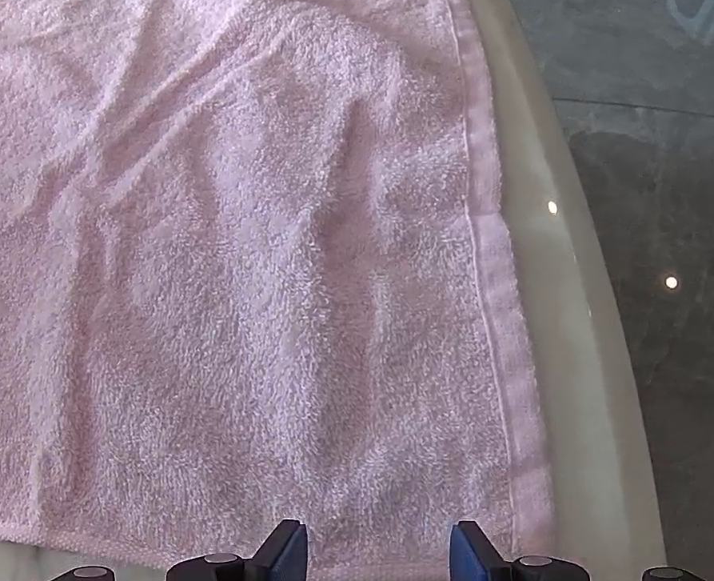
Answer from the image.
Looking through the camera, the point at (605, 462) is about 18.0 cm away.
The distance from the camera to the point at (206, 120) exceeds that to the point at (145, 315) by 4.6 cm.
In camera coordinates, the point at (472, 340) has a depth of 20.1 cm.
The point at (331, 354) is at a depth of 19.9 cm.
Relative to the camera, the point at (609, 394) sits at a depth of 19.2 cm.
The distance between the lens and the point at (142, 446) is 18.5 cm.
